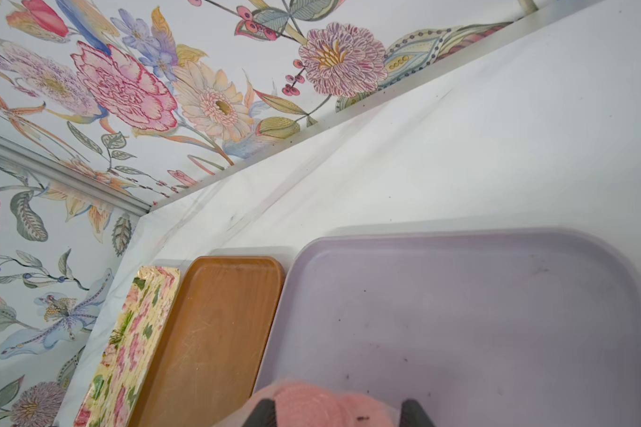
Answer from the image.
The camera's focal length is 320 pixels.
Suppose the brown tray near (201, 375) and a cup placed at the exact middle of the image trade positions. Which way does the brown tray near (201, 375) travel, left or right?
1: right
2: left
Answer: 1: right
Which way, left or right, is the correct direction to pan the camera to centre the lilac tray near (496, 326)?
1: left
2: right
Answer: 2: right
